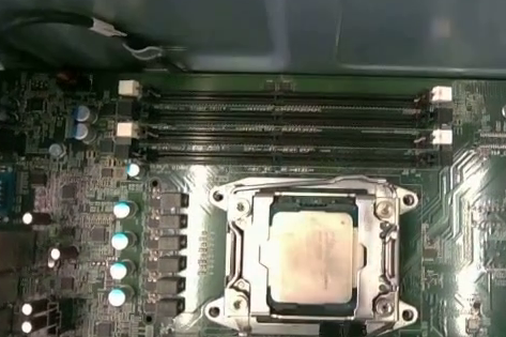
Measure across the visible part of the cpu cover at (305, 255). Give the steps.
True size ≈ 8.2 cm
Opposite edges: (227, 255), (398, 255)
Size in pixels = 398 − 227 = 171 px
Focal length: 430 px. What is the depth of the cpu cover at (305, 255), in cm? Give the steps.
Depth = focal length × true size ÷ size in pixels = 430 × 8.2 ÷ 171 = 20.6 cm
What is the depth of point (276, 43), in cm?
18.7
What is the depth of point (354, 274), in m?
0.201
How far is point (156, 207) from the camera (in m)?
0.208
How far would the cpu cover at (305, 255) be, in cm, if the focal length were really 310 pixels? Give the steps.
Depth = focal length × true size ÷ size in pixels = 310 × 8.2 ÷ 171 = 14.9 cm
